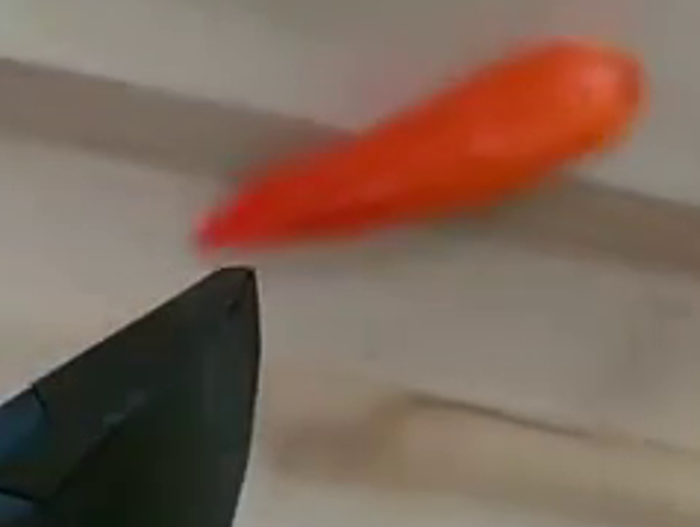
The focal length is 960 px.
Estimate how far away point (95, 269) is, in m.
0.134
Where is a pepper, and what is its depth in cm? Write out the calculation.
Position in the image: (425, 148)
Endpoints: (399, 111), (447, 215)
Apparent size = √((447 - 399)² + (215 - 111)²) = 115 px
True size ≈ 1.4 cm
Distance = focal length × true size / apparent size = 960 × 1.4 / 115 = 11.7 cm
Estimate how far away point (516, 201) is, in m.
0.123
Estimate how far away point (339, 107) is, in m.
0.116
